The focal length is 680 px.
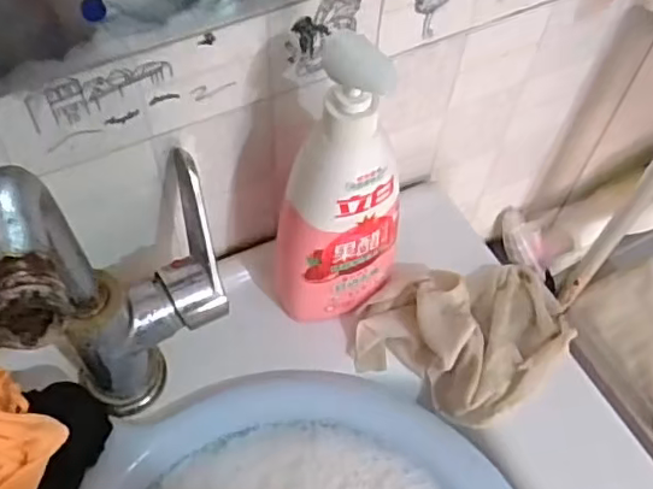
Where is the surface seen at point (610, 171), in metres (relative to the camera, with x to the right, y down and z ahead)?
(0.319, -0.082, 0.766)

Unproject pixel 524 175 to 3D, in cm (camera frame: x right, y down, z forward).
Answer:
(20.0, -7.0, 68.8)

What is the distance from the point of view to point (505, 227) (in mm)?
728

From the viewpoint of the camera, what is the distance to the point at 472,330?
464 mm

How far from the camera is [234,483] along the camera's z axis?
1.450 feet

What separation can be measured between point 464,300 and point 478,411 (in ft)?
0.249

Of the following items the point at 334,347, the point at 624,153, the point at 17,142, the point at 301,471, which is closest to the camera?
the point at 17,142

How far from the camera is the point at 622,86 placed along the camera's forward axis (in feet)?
2.094

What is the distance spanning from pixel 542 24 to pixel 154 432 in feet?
1.302

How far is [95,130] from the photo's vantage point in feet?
1.208

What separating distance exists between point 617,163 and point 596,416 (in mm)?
373

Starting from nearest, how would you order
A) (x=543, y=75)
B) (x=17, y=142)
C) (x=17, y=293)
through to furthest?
(x=17, y=293) → (x=17, y=142) → (x=543, y=75)

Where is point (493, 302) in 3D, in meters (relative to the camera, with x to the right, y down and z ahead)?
(0.122, 0.043, 0.497)

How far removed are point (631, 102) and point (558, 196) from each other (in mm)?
133

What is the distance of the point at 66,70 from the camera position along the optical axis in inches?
13.08

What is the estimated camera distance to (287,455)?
0.446 metres

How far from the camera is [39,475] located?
385mm

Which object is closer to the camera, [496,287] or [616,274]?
[496,287]

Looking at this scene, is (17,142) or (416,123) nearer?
(17,142)

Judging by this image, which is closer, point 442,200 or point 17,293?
point 17,293

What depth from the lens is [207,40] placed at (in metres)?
0.361

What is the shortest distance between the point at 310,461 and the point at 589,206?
502mm

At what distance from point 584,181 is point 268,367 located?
467 mm
